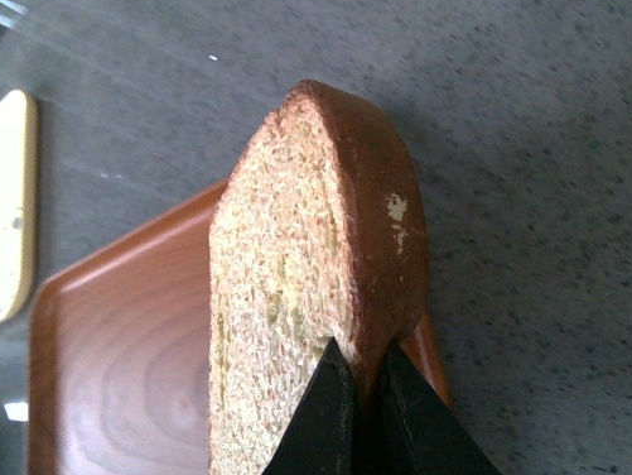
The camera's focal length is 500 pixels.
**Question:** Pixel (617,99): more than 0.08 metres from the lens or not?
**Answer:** Yes

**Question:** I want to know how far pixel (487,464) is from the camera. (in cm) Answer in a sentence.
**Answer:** The depth of pixel (487,464) is 6.8 centimetres.

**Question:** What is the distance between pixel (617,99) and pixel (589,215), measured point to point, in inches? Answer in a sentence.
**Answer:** The distance of pixel (617,99) from pixel (589,215) is about 1.7 inches.

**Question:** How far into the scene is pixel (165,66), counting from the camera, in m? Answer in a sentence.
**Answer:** The distance between the lens and pixel (165,66) is 0.355 metres.

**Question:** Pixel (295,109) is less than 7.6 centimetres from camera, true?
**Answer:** No

